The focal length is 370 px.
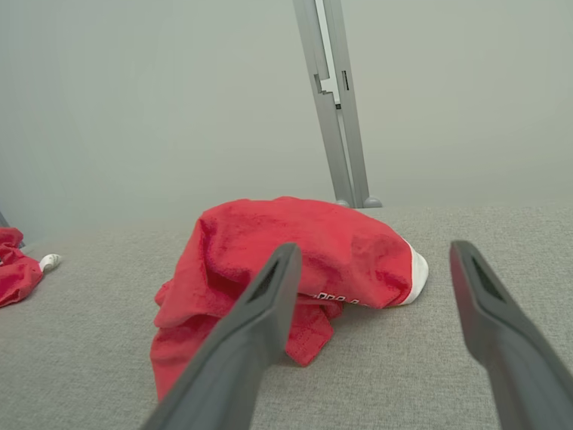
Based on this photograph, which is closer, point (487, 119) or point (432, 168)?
point (487, 119)

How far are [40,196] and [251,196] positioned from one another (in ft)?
1.979

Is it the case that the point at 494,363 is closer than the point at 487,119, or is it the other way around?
the point at 494,363

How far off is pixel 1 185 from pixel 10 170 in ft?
0.232

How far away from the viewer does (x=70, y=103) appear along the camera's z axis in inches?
36.83

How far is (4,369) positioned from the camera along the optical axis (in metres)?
0.354

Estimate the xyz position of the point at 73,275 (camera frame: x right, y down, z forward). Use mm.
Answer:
(-244, 71, 486)

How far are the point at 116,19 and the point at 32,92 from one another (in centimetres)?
30.2

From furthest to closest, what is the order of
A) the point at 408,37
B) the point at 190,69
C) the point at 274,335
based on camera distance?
the point at 190,69, the point at 408,37, the point at 274,335

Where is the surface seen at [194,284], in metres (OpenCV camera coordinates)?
(-0.047, 0.037, 0.210)

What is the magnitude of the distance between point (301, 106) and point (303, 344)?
22.85 inches

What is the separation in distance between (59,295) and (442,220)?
423 mm

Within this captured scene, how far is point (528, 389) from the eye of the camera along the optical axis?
0.059 metres

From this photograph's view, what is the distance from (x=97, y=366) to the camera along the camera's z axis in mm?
320

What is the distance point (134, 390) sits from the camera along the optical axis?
0.287 metres

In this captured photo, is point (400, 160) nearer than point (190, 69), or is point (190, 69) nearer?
point (400, 160)

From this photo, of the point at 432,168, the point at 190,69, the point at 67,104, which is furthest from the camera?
the point at 67,104

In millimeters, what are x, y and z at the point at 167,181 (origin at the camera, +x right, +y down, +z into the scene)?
(-271, -77, 950)

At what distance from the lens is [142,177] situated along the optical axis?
96.9 centimetres

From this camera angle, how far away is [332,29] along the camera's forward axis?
2.192ft

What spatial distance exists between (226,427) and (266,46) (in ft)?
2.443

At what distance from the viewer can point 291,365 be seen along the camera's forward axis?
0.859 feet

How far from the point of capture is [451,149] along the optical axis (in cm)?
68.0
